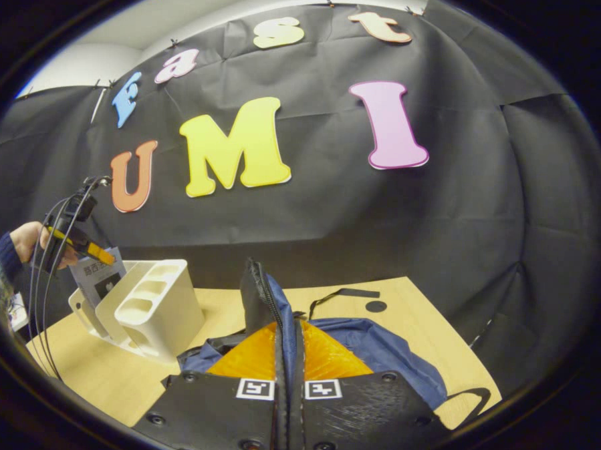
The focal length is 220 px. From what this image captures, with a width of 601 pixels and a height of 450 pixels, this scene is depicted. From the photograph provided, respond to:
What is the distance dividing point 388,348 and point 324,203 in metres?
0.423

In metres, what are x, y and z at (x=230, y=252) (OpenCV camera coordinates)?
(-0.216, 0.097, 0.626)

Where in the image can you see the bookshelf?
[150,310]

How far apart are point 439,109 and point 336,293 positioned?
0.698m

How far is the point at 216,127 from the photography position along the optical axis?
579mm

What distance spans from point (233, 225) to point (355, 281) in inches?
16.63

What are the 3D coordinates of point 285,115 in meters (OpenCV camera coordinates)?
(-0.042, -0.366, 0.547)

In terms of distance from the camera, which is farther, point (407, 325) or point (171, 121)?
point (171, 121)

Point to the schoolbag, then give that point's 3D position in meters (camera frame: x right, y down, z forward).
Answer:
[370,357], at (0.119, 0.248, 0.274)

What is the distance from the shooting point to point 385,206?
1.771ft

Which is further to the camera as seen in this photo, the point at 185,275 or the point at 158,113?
the point at 158,113

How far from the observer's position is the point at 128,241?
2.249 ft

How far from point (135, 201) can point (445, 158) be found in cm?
109.0

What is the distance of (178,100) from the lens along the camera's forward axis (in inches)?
22.83

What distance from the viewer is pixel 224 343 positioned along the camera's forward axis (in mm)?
331

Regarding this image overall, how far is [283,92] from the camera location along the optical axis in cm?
53.7

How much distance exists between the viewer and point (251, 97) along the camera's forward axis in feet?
1.816

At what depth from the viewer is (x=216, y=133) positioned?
0.582 meters

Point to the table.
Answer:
(91,377)

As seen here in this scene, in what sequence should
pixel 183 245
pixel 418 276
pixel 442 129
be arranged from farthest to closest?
pixel 183 245
pixel 418 276
pixel 442 129
